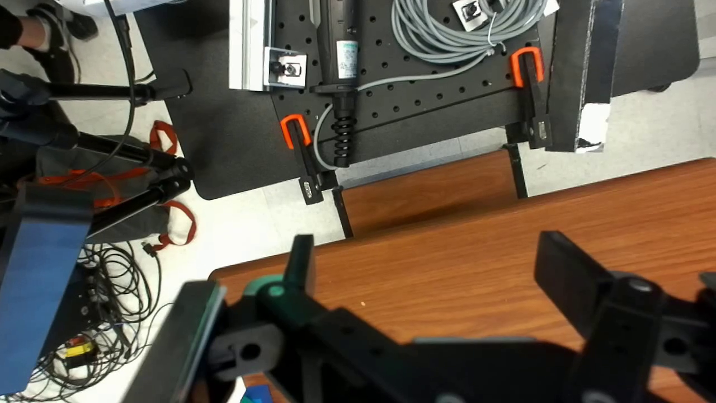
nearer the camera? the point at (x=693, y=122) or the point at (x=124, y=244)

The point at (x=693, y=122)

How far off is the point at (x=527, y=281) from whoever took this picture?

46.7 cm

Judging from the image, how far is the point at (x=643, y=186) from the point at (x=419, y=238)?

24.3 cm

Tell me the distance from the viewpoint to the point at (x=516, y=75).

47.1 cm

